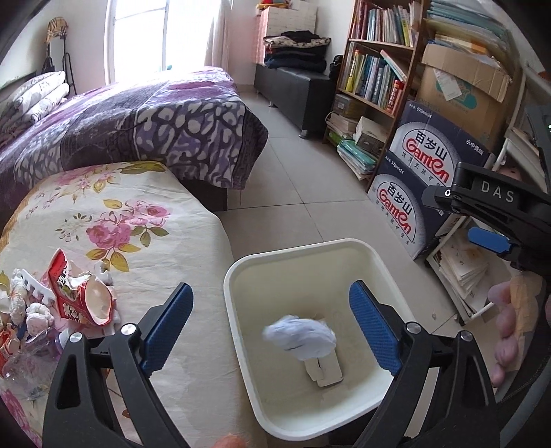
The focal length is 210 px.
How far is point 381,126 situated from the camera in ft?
2.71

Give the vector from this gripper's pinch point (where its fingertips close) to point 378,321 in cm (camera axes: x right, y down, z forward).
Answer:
(4.7, 0.5, -5.3)

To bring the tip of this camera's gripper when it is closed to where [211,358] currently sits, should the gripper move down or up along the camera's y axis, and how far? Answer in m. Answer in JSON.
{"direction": "down", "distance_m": 0.095}

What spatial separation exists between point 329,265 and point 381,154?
2.196 feet

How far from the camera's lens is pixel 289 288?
0.33 metres

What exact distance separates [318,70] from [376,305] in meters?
1.89

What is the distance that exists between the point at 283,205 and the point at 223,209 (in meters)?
0.21

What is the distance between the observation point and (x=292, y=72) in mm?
1101

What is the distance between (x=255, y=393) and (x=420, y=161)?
0.77 metres

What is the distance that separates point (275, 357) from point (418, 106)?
85.2 centimetres

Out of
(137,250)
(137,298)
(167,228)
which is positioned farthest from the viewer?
(167,228)

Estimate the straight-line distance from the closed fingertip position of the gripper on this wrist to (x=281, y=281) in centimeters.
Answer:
18.5

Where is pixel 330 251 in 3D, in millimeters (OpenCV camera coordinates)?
(85, 33, 299)

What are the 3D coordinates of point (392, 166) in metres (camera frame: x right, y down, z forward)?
(0.462, -0.236, 0.693)

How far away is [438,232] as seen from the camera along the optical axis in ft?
1.77

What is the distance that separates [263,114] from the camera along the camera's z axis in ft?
4.85

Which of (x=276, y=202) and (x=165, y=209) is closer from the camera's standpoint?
(x=165, y=209)

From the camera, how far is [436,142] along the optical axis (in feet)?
1.58

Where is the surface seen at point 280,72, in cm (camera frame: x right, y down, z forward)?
(6.9, -114.3, 125.7)

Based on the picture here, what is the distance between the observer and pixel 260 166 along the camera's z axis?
922 mm

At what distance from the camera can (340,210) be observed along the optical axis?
0.78 metres

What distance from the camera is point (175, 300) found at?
8.9cm

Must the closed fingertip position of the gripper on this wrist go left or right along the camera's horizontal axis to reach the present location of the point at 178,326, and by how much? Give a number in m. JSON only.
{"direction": "left", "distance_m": 0.044}

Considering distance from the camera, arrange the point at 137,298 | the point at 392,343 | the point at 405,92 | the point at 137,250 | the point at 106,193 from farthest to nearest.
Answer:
the point at 405,92, the point at 106,193, the point at 137,250, the point at 137,298, the point at 392,343

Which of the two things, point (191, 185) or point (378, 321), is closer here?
point (378, 321)

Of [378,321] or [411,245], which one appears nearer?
[378,321]

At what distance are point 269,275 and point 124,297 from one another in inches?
7.68
